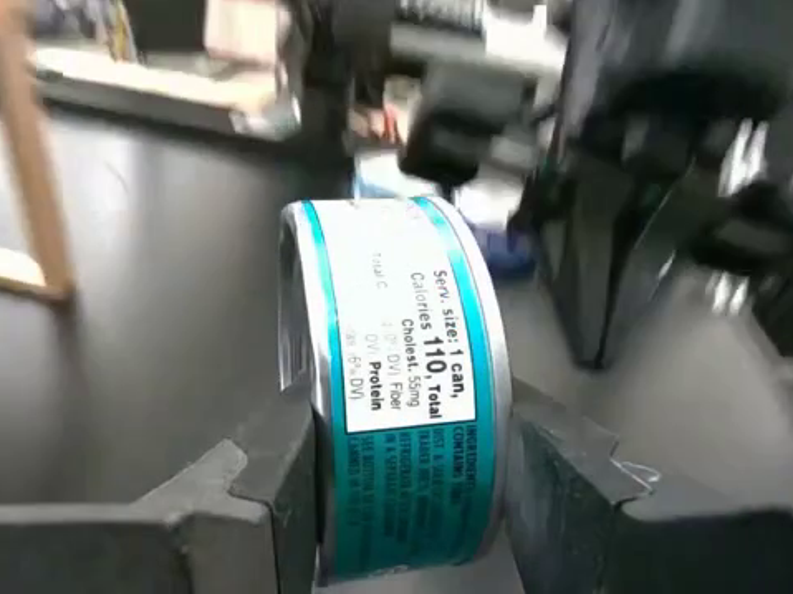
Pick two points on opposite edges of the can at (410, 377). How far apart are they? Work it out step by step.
Physical size ≈ 3.3 cm
Edges: (313, 392), (508, 364)
Size in the image = √((508 - 313)² + (392 - 364)²) = 197 px
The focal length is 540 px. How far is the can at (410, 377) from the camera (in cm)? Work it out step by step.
Distance from the camera = focal length · physical size / size in the image = 540 · 3.3 / 197 = 9.0 cm
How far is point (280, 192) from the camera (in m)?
0.471
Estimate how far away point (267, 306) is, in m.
0.342
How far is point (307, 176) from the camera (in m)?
0.506
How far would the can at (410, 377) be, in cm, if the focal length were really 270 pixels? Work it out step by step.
Distance from the camera = focal length · physical size / size in the image = 270 · 3.3 / 197 = 4.5 cm
